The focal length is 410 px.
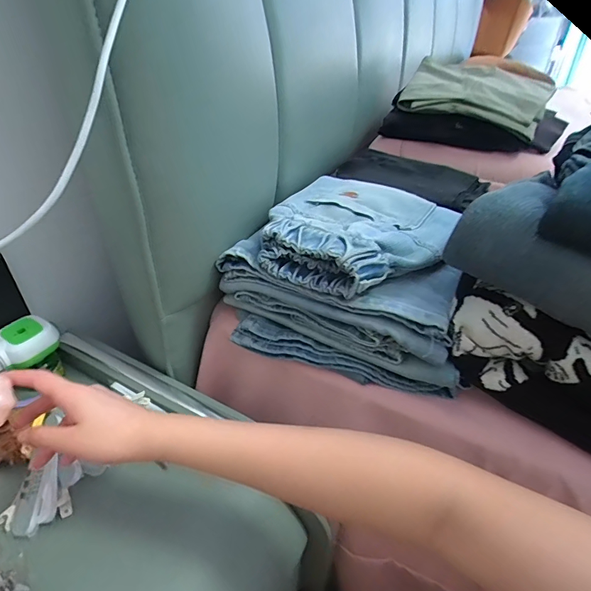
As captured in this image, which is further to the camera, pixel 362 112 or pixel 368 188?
pixel 362 112

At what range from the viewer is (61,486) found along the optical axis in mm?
398

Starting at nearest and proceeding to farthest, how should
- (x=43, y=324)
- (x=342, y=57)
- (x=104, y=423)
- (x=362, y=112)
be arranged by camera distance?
(x=104, y=423)
(x=43, y=324)
(x=342, y=57)
(x=362, y=112)

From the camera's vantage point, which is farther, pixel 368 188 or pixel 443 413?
pixel 368 188

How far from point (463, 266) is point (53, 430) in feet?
1.17

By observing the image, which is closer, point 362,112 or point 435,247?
point 435,247

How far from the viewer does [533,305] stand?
0.33m

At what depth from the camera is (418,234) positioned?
0.44m

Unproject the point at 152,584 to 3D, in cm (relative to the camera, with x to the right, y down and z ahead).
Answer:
(-12.9, 26.1, 37.0)

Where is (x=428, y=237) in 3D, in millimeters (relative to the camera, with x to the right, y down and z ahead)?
(141, -61, 434)

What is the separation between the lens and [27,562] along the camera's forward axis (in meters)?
0.35

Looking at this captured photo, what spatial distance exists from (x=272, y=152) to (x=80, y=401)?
13.30 inches

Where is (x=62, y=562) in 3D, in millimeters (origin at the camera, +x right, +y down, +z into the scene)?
(-207, 236, 363)

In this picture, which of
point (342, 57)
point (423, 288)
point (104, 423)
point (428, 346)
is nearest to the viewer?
point (104, 423)

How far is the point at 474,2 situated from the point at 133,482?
5.913ft

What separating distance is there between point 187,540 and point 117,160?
0.36 m

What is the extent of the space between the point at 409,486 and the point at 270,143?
39.0 centimetres

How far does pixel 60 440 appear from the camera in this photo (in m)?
0.32

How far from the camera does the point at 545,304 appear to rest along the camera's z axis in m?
0.32

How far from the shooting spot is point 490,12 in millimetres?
2013

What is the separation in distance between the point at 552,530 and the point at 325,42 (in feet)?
2.32

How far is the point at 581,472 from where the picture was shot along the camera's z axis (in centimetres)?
35.1

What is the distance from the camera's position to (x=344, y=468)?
0.893ft
